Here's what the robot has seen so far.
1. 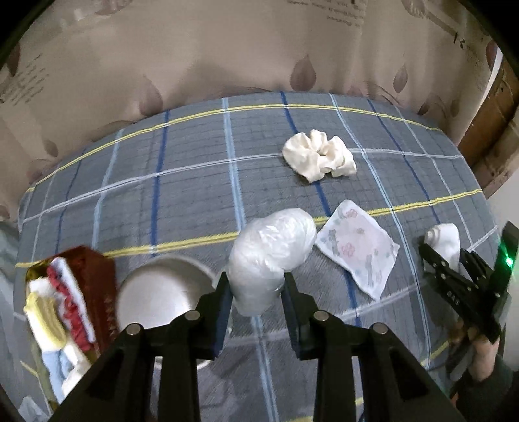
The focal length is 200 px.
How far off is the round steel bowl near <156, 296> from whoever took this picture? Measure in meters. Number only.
0.144
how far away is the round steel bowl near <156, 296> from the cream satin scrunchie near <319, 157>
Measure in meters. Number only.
0.225
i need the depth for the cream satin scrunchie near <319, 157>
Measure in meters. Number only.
0.221
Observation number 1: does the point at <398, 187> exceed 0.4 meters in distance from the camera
No.
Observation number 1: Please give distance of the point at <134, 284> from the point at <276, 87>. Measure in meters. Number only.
0.375
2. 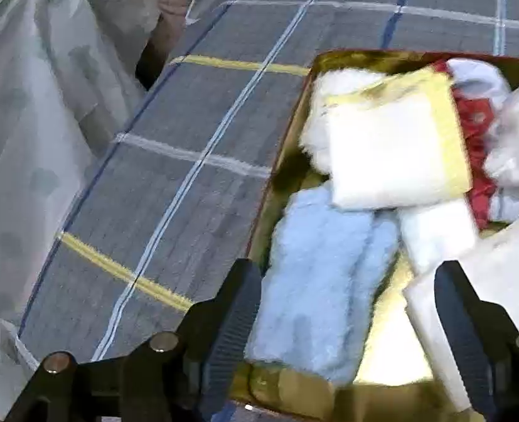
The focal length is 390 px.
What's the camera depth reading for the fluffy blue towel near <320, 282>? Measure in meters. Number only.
0.187
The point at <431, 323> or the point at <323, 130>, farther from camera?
point at <323, 130>
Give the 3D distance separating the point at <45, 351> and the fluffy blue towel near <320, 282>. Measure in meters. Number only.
0.235
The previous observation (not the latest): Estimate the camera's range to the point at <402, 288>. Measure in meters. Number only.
0.183
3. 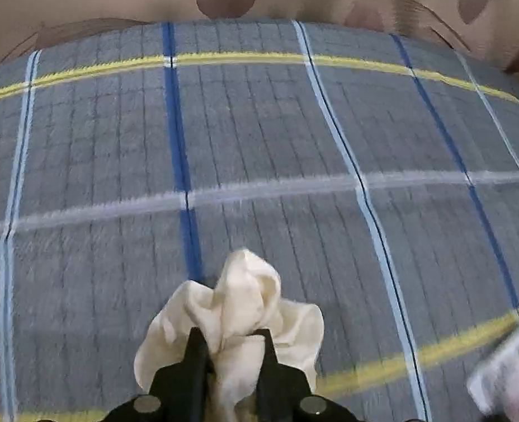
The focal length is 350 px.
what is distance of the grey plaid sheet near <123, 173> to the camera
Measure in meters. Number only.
0.180
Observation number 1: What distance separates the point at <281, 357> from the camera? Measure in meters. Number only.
0.158
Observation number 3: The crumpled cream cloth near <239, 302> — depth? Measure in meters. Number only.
0.116
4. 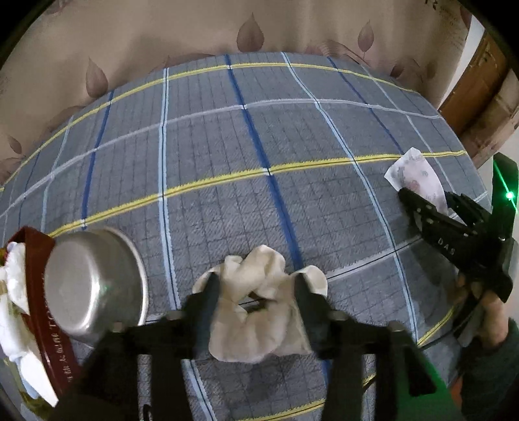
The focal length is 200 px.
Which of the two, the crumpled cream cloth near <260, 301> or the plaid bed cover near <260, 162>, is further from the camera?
plaid bed cover
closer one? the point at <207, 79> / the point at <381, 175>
point at <381, 175>
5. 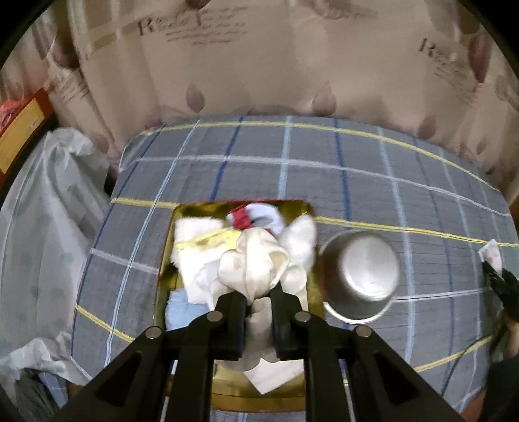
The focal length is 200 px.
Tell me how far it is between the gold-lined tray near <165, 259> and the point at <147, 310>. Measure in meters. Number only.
0.085
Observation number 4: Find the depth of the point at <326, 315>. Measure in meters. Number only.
0.076
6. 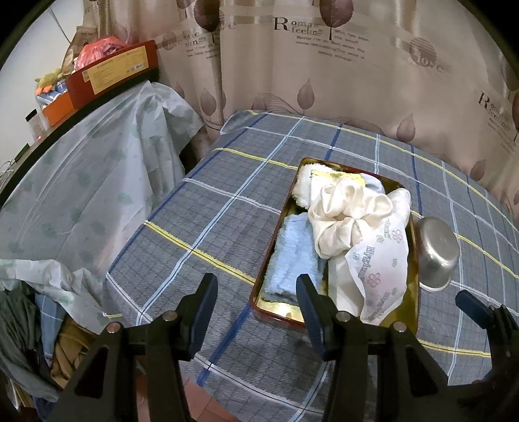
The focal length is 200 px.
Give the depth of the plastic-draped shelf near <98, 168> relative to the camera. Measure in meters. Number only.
0.470
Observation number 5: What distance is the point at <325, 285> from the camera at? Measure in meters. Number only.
0.218
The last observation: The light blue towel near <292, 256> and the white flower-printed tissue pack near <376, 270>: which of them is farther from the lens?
light blue towel
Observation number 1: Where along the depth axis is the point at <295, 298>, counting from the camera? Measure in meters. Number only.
0.088
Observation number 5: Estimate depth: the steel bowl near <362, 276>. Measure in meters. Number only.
0.189
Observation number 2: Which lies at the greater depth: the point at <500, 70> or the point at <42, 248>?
point at <42, 248>
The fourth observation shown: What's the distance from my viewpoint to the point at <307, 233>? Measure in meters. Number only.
0.164
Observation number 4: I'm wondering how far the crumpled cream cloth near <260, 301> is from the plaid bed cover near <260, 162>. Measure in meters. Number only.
0.127
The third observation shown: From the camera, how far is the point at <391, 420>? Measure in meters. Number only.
0.138
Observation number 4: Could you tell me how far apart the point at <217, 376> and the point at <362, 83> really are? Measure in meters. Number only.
0.479
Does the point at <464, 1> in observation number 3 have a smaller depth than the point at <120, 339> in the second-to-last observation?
No.
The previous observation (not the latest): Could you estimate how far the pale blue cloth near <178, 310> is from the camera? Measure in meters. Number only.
0.187
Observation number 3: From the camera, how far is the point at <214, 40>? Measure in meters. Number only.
0.230
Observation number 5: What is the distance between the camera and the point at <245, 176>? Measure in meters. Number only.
0.315
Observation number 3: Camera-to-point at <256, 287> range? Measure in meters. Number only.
0.118
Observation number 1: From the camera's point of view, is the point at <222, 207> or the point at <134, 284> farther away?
point at <222, 207>
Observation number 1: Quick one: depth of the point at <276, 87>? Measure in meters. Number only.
0.307
